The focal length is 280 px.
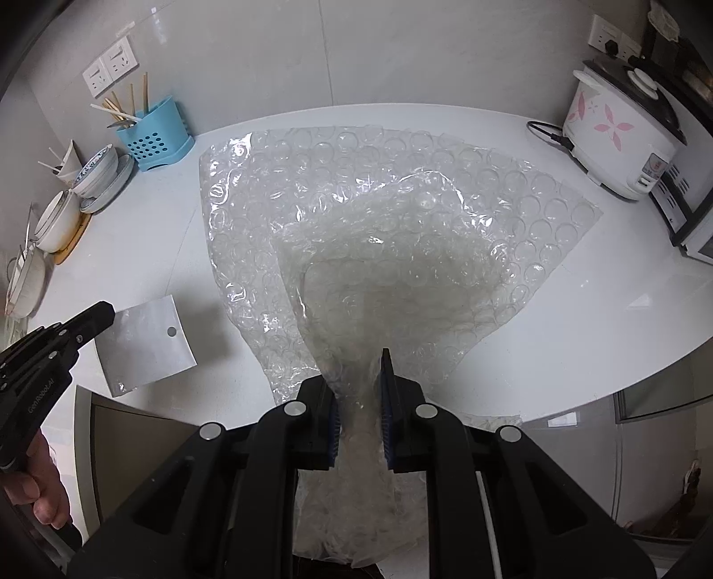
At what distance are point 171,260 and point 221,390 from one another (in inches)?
7.86

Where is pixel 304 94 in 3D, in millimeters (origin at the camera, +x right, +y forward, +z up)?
(-114, 422, 377)

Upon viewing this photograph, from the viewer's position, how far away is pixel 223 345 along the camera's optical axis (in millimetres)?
250

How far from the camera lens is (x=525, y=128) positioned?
0.41 meters

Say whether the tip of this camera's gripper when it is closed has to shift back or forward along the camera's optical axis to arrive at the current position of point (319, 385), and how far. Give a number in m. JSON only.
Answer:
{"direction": "back", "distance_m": 0.039}

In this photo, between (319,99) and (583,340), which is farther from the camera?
(319,99)

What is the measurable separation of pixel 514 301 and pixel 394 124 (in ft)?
1.30

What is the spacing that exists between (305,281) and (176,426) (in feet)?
0.77

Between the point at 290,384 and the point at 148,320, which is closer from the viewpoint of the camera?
the point at 290,384

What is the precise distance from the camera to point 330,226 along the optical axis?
0.491 ft

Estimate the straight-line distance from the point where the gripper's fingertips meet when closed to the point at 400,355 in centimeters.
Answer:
1.9

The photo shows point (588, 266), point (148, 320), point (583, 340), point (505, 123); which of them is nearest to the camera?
point (148, 320)

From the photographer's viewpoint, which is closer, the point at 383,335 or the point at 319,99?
the point at 383,335

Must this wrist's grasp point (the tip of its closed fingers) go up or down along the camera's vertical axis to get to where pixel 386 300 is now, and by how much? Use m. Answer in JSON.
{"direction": "up", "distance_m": 0.031}

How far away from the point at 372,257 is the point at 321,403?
0.09 meters

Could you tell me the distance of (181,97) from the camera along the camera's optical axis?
36.5 centimetres

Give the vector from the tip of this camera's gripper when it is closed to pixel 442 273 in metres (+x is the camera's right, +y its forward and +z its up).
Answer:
(0.042, 0.017, 0.046)

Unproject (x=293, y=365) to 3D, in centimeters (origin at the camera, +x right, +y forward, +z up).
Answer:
(-3.6, 13.6, -3.9)

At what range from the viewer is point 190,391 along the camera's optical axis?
0.23 metres

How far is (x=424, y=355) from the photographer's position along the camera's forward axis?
0.449 ft

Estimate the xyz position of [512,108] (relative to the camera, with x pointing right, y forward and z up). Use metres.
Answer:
(0.315, 0.422, 0.383)

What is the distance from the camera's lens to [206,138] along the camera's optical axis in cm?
45.2

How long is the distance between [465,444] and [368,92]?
1.821 ft

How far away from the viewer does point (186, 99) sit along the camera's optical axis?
373 millimetres

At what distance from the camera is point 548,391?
8.23 inches

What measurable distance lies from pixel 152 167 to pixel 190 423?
556mm

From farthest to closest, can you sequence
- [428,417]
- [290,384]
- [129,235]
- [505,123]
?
[505,123], [129,235], [290,384], [428,417]
